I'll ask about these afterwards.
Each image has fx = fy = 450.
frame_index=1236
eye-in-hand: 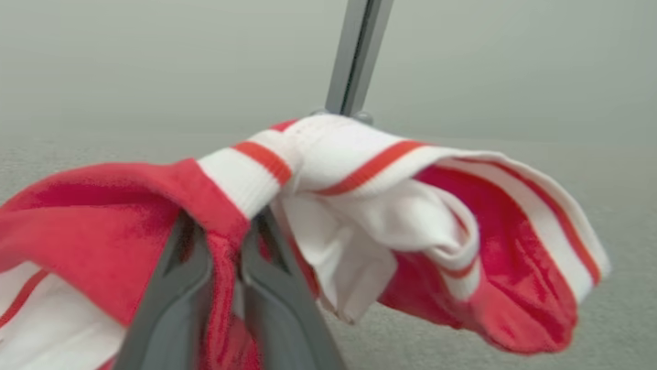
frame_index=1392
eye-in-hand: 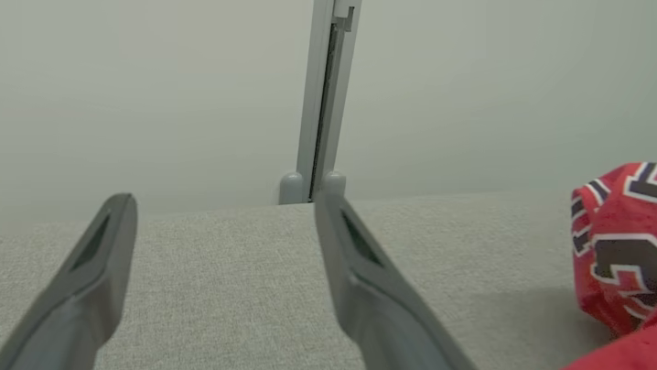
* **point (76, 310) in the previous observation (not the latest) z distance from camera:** 4.1 in.
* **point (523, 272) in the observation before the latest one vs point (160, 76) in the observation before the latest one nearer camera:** Point (523, 272) in the observation before the latest one.
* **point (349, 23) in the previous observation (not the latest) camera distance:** 27.8 in.
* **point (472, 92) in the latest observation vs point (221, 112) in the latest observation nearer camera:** Point (221, 112) in the latest observation.
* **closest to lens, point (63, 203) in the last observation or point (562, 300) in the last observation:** Point (562, 300) in the last observation.
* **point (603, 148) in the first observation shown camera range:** 20.5 in.
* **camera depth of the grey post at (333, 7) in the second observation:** 25.8 in.
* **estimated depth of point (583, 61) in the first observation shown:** 33.2 in.
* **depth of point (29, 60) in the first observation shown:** 23.5 in.
